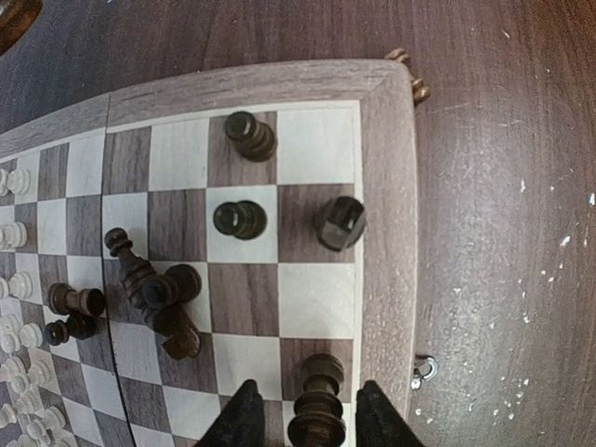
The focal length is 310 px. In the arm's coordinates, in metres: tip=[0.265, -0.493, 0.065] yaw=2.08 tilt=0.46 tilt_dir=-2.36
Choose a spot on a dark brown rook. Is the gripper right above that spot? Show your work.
Dark brown rook: pixel (88, 302)
Going straight down, the gripper lands at: (310, 395)
Gap right in the image ≈ -0.106 m
Gap up in the image ≈ 0.020 m
Image right, in the arm's axes = (cos(yaw), sin(yaw)) = (cos(2.08), sin(2.08)) = (-0.487, 0.873)
Image up, in the arm's axes = (-sin(yaw), cos(yaw)) = (-0.873, -0.487)
Move = gap right × image right + gap up × image up = -0.106 × (-0.487, 0.873) + 0.020 × (-0.873, -0.487) = (0.034, -0.102) m
Goal = tip + move = (0.265, -0.493) + (0.034, -0.102) = (0.299, -0.595) m
Length of the move = √(0.034² + (-0.102)²) = 0.108 m
Lined up (within 0.02 m)? 0.108 ≥ 0.02, so no
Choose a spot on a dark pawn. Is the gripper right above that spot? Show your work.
Dark pawn: pixel (253, 140)
Going straight down, the gripper lands at: (310, 395)
Gap right in the image ≈ -0.022 m
Gap up in the image ≈ 0.084 m
Image right, in the arm's axes = (cos(yaw), sin(yaw)) = (cos(2.08), sin(2.08)) = (-0.487, 0.873)
Image up, in the arm's axes = (-sin(yaw), cos(yaw)) = (-0.873, -0.487)
Move = gap right × image right + gap up × image up = -0.022 × (-0.487, 0.873) + 0.084 × (-0.873, -0.487) = (-0.063, -0.060) m
Goal = tip + move = (0.265, -0.493) + (-0.063, -0.060) = (0.202, -0.553) m
Length of the move = √((-0.063)² + (-0.060)²) = 0.087 m
Lined up (within 0.02 m)? 0.087 ≥ 0.02, so no
